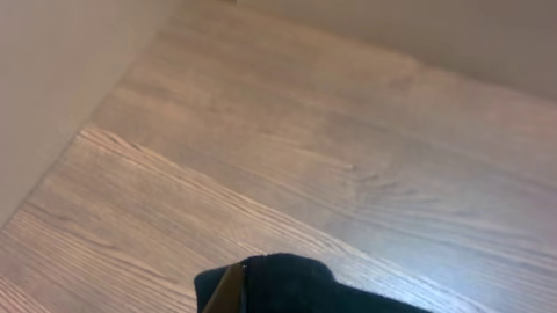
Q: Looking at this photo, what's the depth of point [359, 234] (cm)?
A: 56.9 cm.
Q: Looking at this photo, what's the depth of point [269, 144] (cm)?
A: 64.3 cm.
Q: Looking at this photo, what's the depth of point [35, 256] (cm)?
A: 56.7 cm.
